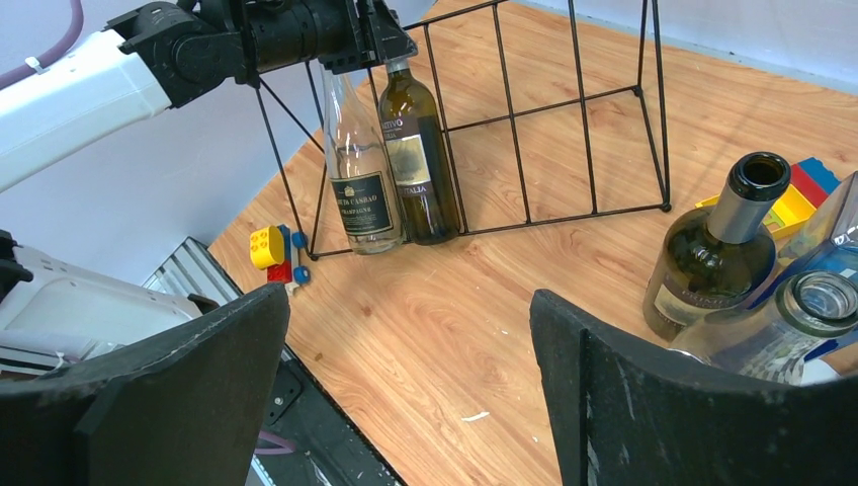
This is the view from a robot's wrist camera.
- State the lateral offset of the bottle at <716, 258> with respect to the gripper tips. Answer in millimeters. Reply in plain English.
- For the fingers to line up with the bottle at <716, 258>, the hand should shift 215 millimeters right.
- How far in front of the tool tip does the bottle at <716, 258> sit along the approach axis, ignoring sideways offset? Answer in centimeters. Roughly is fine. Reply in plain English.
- The approach-axis offset between the TCP and the bottle at <716, 258> is 11 centimeters.
